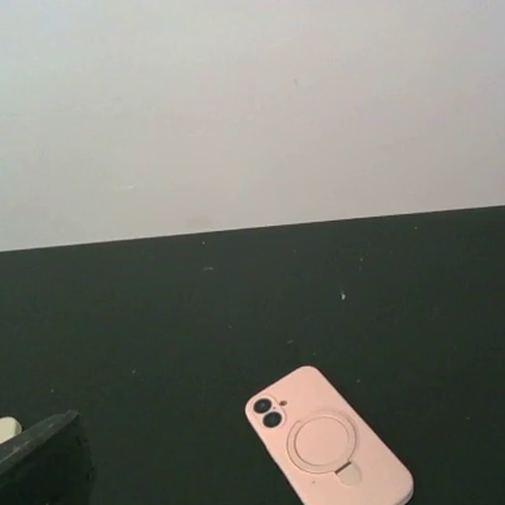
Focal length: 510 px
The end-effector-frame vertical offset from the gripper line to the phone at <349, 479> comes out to 0.239 m down.
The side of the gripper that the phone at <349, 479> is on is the right.
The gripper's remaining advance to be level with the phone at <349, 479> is 0.199 m.
